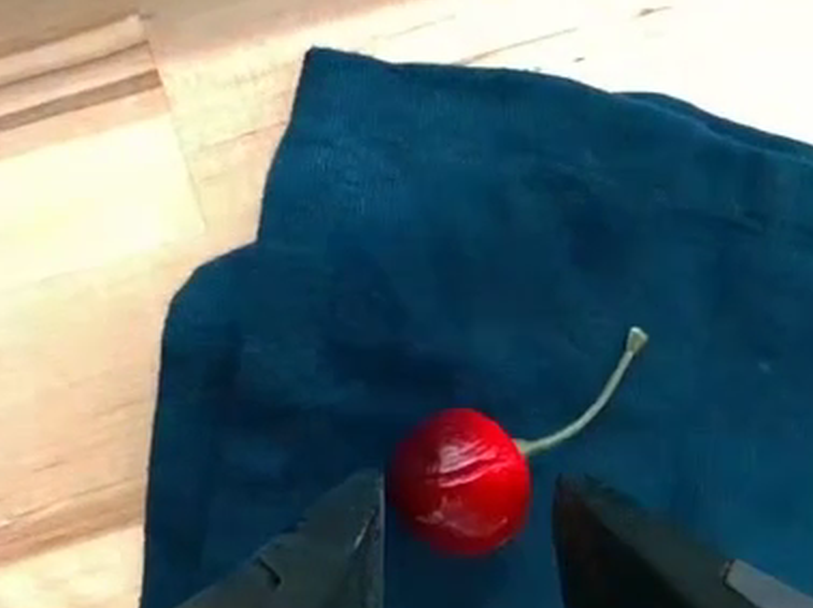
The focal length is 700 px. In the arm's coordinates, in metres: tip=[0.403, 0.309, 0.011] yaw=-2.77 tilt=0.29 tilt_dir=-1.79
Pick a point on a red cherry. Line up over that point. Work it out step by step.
Red cherry: pixel (459, 482)
Going straight down, the gripper lands at: (481, 506)
Error right in the picture ≈ -0.005 m
Error up in the picture ≈ 0.005 m
Picture right, in the arm's axes = (cos(yaw), sin(yaw)) = (cos(-2.77), sin(-2.77)) = (-0.932, -0.363)
Picture up, in the arm's axes = (-sin(yaw), cos(yaw)) = (0.363, -0.932)
Move = error right × picture right + error up × picture up = -0.005 × (-0.932, -0.363) + 0.005 × (0.363, -0.932) = (0.006, -0.003) m
Target = tip + move = (0.403, 0.309) + (0.006, -0.003) = (0.409, 0.306) m
Length of the move = √(0.006² + (-0.003)²) = 0.007 m
Lined up already (within 0.02 m)? 0.007 < 0.02, so yes
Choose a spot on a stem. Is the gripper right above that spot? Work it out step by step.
Stem: pixel (530, 445)
Going straight down, the gripper lands at: (481, 506)
Error right in the picture ≈ 0.010 m
Error up in the picture ≈ 0.007 m
Picture right, in the arm's axes = (cos(yaw), sin(yaw)) = (cos(-2.77), sin(-2.77)) = (-0.932, -0.363)
Picture up, in the arm's axes = (-sin(yaw), cos(yaw)) = (0.363, -0.932)
Move = error right × picture right + error up × picture up = 0.010 × (-0.932, -0.363) + 0.007 × (0.363, -0.932) = (-0.007, -0.010) m
Target = tip + move = (0.403, 0.309) + (-0.007, -0.010) = (0.396, 0.299) m
Length of the move = √((-0.007)² + (-0.010)²) = 0.012 m
Lined up (within 0.02 m)? 0.012 < 0.02, so yes
